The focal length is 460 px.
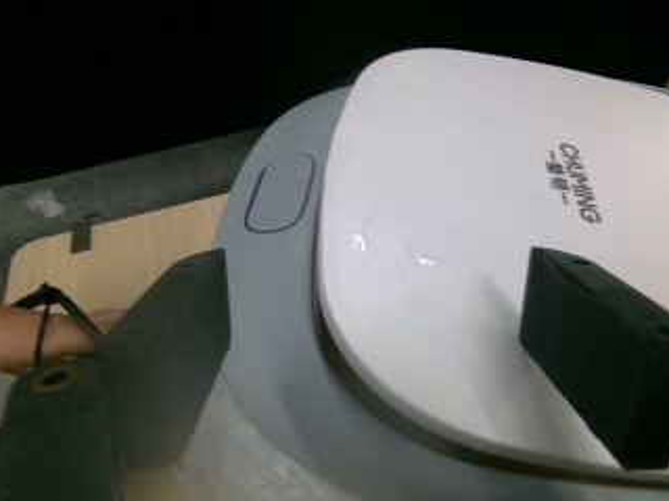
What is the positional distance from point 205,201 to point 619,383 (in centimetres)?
51.3

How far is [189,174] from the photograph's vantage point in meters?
1.554

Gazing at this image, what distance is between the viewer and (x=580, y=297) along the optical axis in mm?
79

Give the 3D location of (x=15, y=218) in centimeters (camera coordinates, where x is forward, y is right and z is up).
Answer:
(152.6, -107.6, 11.0)

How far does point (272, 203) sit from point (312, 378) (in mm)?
67

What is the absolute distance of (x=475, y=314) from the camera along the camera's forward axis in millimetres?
104

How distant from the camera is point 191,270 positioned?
3.41 inches

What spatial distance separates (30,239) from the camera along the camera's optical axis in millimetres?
1456

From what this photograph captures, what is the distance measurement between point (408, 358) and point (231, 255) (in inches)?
2.64

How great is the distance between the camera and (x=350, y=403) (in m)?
0.111

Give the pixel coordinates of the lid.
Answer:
(521, 209)

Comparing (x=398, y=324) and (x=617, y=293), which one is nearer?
(x=617, y=293)

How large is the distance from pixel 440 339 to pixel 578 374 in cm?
3.5

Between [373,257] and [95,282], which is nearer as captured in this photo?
[373,257]

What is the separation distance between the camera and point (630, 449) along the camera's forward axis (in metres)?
0.069

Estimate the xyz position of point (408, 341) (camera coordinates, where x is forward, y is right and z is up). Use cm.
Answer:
(11.8, 1.9, -2.4)

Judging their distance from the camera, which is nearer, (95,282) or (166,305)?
(166,305)

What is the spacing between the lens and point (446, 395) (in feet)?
0.360
